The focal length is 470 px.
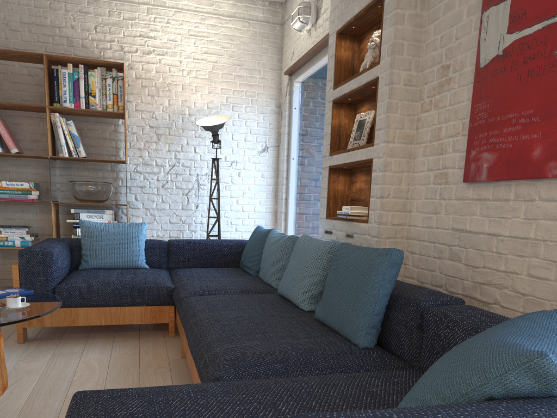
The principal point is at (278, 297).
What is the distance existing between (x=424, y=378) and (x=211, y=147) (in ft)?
14.4

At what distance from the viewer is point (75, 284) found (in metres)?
3.25

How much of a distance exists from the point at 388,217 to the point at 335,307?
2.73ft

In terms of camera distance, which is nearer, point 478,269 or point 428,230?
point 478,269

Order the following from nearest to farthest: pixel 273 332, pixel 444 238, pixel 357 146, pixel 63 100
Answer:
1. pixel 273 332
2. pixel 444 238
3. pixel 357 146
4. pixel 63 100

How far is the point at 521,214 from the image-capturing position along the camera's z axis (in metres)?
1.90

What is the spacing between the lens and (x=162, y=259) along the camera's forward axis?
4.10 meters

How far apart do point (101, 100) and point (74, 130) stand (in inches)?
14.8

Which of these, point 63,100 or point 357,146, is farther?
point 63,100

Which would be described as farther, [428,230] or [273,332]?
[428,230]

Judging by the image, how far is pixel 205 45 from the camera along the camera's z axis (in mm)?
4793

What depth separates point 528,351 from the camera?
0.91 metres

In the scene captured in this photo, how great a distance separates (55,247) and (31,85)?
81.0 inches

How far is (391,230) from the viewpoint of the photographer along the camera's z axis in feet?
8.87

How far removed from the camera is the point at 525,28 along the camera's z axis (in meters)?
1.82

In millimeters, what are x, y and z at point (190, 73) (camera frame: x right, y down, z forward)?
(-896, -2265, 4805)

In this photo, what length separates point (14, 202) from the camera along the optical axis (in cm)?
460

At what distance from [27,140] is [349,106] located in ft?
10.3

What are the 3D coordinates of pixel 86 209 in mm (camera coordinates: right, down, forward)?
(-1813, -828, 4483)

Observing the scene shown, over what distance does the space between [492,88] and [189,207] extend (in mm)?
3579

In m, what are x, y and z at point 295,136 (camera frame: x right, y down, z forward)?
(0.18, -1.66, 4.90)

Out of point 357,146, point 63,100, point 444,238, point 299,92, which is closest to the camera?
point 444,238

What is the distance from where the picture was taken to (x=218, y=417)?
1256 millimetres
